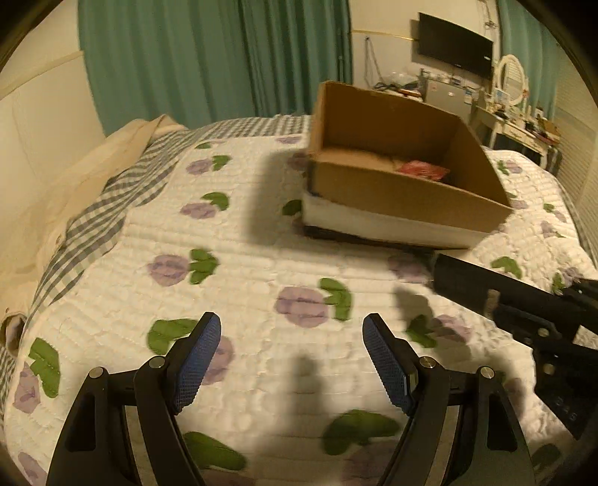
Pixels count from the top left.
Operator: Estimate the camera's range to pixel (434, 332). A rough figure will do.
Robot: roughly 17 cm
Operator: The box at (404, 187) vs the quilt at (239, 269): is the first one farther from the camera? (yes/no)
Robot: no
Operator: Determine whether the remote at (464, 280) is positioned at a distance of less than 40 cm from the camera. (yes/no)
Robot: yes
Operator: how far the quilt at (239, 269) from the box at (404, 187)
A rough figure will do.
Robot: roughly 16 cm
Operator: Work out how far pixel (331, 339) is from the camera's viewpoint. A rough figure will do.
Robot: roughly 17 cm
